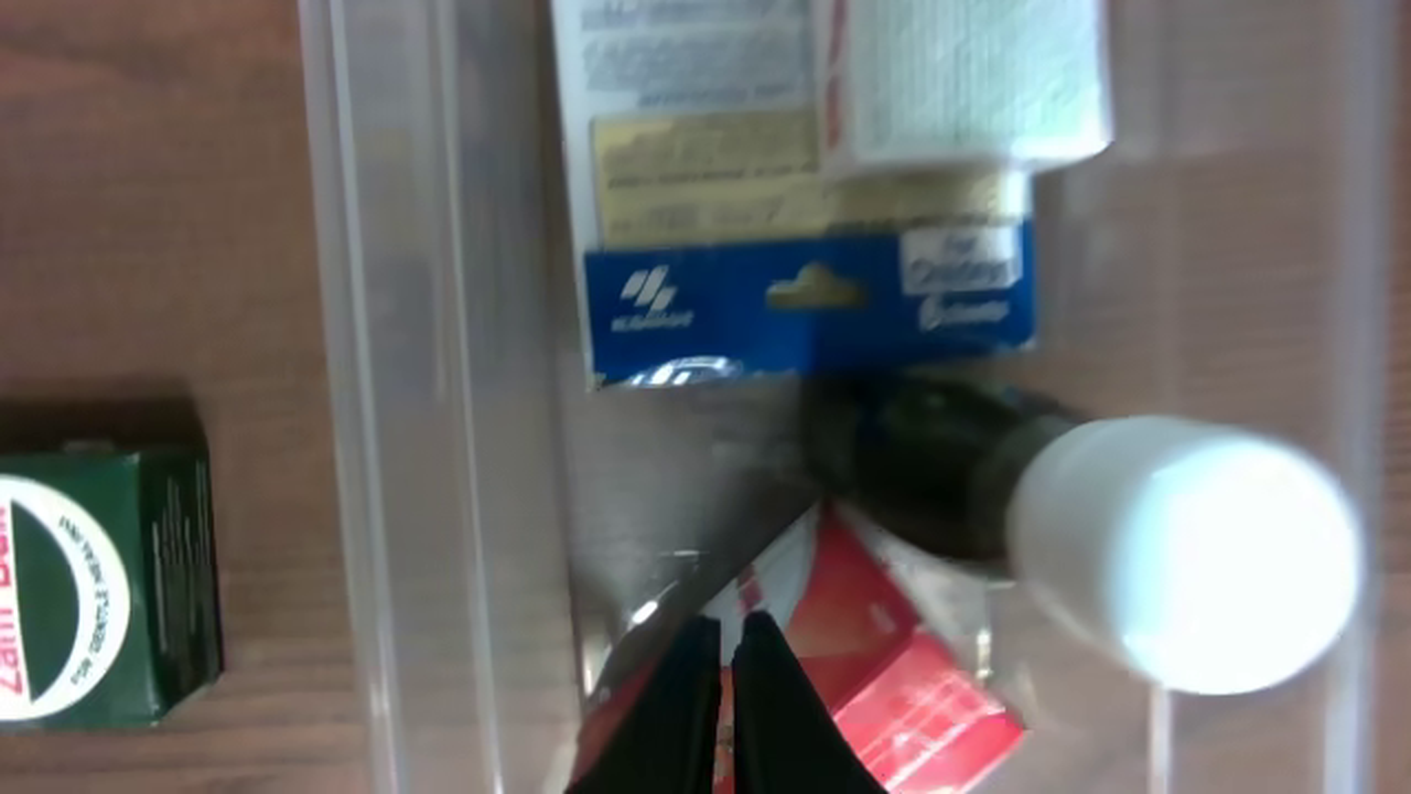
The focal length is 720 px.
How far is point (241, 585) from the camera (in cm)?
18.4
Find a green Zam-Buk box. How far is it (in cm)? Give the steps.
Location: (111, 620)
Endpoints: (105, 452), (112, 725)
Span in pixels = √((112 - 105)² + (725 - 452)²) = 273 px
True span ≈ 6.2 cm
Depth = focal length × true span / span in pixels = 720 × 6.2 / 273 = 16.4 cm
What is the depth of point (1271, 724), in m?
0.201
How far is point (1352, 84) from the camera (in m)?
0.188
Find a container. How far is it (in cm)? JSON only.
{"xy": [541, 495], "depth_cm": 18.6}
